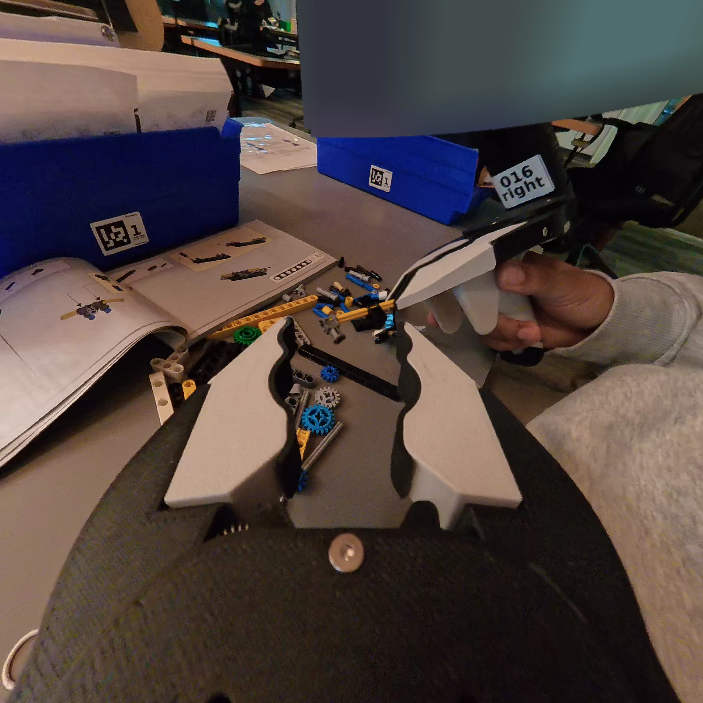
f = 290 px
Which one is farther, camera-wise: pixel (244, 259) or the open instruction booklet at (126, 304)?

Pixel (244, 259).

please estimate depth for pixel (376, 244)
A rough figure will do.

0.38 m.

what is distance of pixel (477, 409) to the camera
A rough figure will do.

0.08 m.

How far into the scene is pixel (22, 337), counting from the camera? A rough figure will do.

0.19 m.

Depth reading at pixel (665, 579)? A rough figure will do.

0.12 m.

